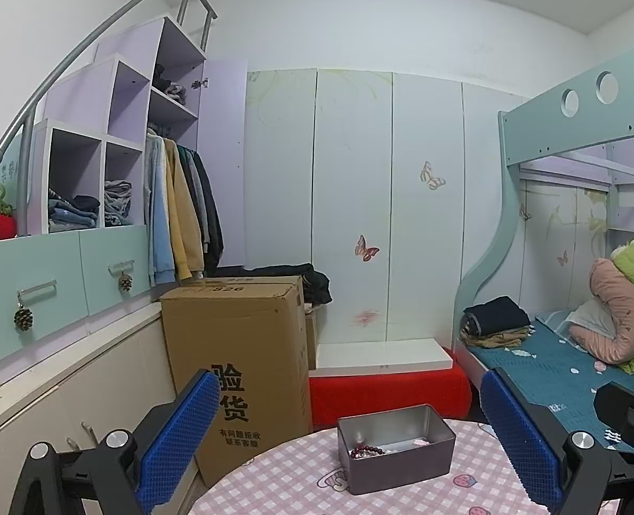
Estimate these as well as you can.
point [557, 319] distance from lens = 1.5 meters
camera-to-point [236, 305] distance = 1.0 meters
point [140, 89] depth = 1.0 meters
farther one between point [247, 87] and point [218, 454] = point [247, 87]
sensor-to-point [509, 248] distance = 1.6 meters
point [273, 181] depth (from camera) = 1.6 meters
